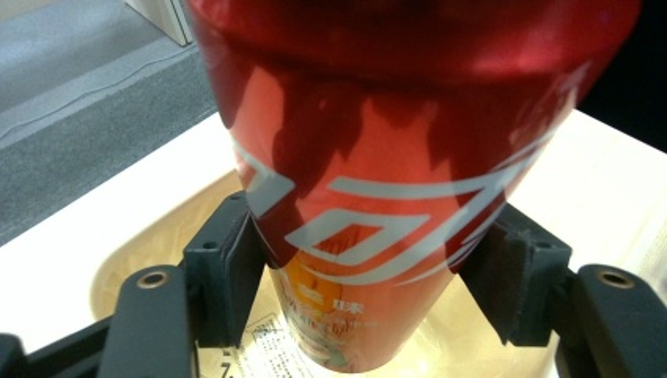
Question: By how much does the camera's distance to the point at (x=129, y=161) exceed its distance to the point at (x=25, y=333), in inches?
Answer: approximately 35.4 in

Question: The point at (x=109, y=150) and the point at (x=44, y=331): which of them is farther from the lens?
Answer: the point at (x=109, y=150)

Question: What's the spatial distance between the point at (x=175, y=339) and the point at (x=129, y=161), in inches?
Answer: approximately 51.2 in

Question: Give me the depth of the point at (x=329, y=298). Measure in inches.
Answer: approximately 3.0 in

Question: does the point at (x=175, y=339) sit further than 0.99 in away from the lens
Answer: yes

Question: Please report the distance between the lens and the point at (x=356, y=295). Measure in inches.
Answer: approximately 2.9 in

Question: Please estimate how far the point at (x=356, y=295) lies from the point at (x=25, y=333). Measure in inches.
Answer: approximately 12.5 in

